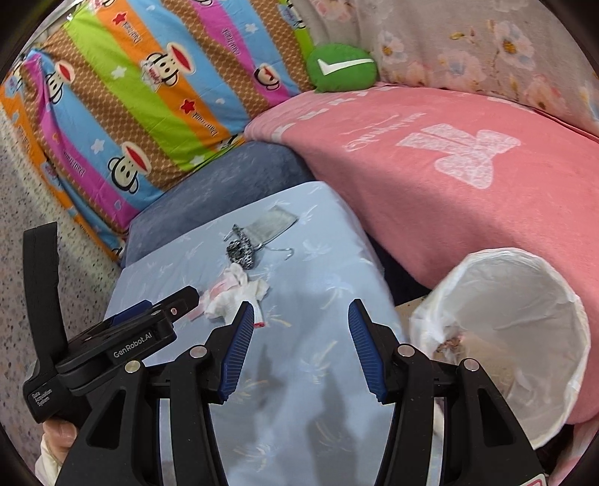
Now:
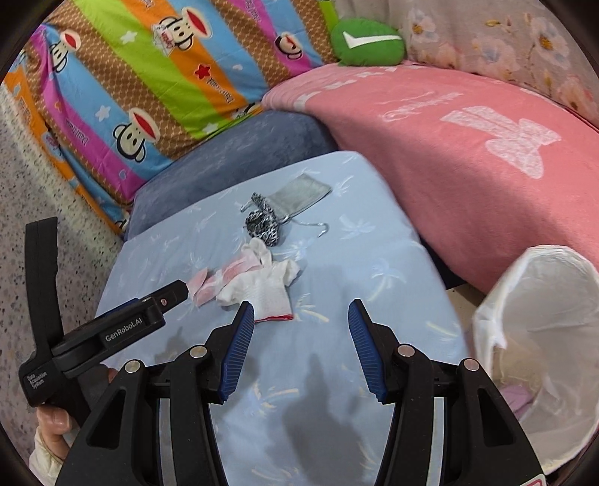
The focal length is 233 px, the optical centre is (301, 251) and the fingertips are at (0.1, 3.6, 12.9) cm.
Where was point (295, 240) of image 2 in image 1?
[267, 263]
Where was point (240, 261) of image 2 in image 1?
[222, 282]
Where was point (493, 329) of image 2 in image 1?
[426, 327]
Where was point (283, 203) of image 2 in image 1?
[258, 232]
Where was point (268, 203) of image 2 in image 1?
[245, 233]
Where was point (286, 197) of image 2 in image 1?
[261, 227]
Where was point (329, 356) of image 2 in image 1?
[292, 353]
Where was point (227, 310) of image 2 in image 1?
[213, 322]
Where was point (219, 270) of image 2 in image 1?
[206, 290]
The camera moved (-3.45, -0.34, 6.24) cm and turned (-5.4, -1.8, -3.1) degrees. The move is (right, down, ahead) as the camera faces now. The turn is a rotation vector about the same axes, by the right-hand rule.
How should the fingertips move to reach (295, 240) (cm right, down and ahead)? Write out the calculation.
Match in image 1: (267, 263)
Lens distortion: small
With the camera's turn undone = (267, 263) rotated by (5.4, 1.8, 3.1) degrees = (274, 239)
Shift in x = 274 - 295 = -21 px
Pixels from centre = 274 - 301 = -27 px
Depth = (focal length * move right - pixels from centre * move ahead) / shift = (233 * (-3.45) - (-27) * 6.24) / (-21) = (-803.85 - (-168.48)) / (-21) = -635.37 / (-21) = 30.3 cm
Right of the camera = (x - centre x) * depth / focal length = (295 - 301) * 30.3 / 233 = -0.8 cm
Down from the camera = (y - centre y) * depth / focal length = (240 - 251) * 30.3 / 233 = -1.4 cm
Offset = (right, down, depth) - fingertips = (-0.8, -1.4, 30.3) - (0.1, 3.6, 12.9) = (-0.9, -5.0, 17.4) cm
Between the fingers? no
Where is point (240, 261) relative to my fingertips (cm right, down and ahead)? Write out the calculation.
Match in image 1: (222, 282)
Lens distortion: too large to triangulate
Estimated depth: about 28.0 cm
Right of the camera: about -7.5 cm
Down from the camera: about 1.2 cm
Offset = (right, down, depth) - fingertips = (-7.5, 1.2, 28.0) - (0.1, 3.6, 12.9) = (-7.6, -2.4, 15.1) cm
Between the fingers? no
